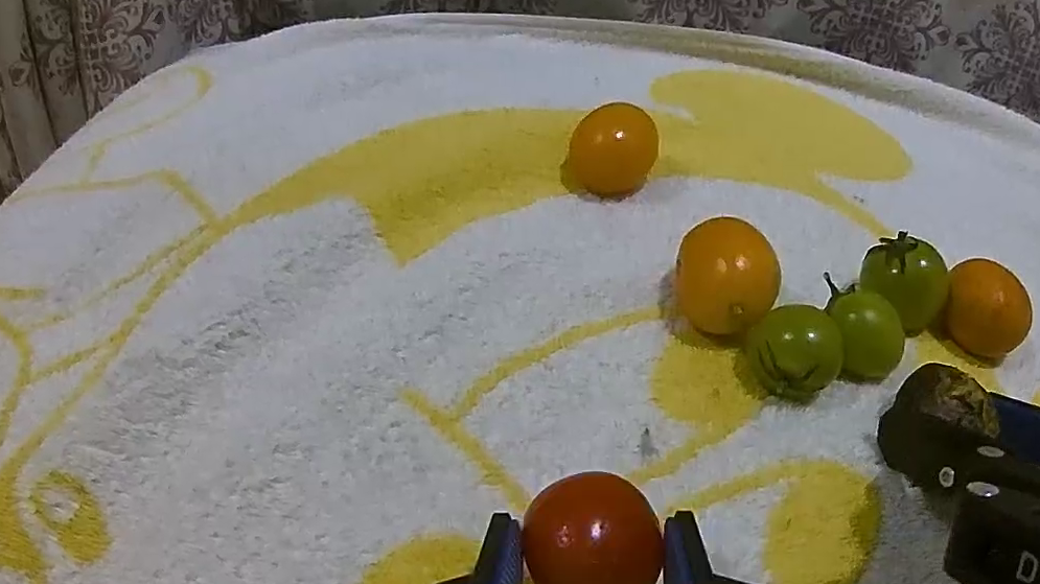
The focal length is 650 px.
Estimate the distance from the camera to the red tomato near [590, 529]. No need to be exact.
12 centimetres
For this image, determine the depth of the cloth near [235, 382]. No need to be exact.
17 centimetres
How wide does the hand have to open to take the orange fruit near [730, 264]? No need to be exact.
4 centimetres
